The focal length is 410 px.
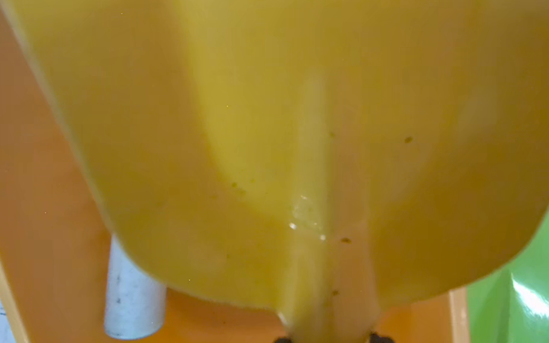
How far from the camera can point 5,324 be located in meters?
0.267

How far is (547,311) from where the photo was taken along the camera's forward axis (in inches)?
7.35

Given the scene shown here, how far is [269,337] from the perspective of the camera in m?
0.221

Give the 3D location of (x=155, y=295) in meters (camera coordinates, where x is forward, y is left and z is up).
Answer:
(0.196, 0.051, -0.050)

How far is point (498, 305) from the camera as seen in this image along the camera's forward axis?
7.61 inches

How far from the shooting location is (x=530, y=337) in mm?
195

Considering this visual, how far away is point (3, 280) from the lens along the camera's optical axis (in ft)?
0.532

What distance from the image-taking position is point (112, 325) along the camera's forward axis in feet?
0.626

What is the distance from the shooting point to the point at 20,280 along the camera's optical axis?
0.547 feet

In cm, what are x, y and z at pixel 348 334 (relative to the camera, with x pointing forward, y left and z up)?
(8.1, -1.5, -2.9)

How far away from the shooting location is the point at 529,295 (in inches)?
7.40
